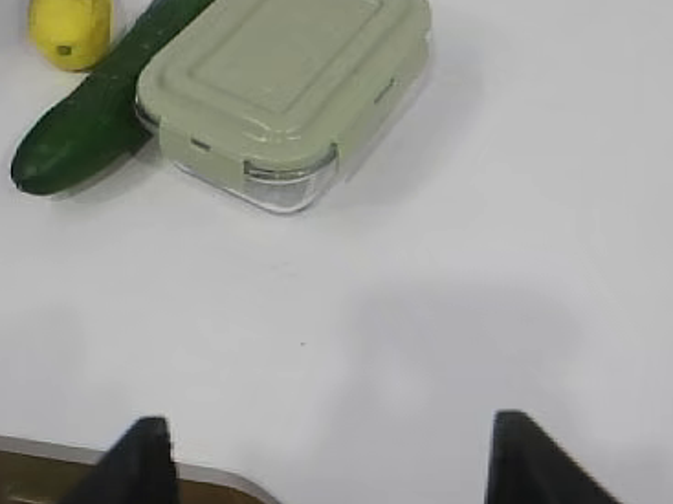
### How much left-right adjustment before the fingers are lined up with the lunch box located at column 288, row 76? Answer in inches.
Left 0.4 inches.

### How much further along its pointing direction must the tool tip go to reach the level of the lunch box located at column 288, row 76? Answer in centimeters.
About 31.4 centimeters.

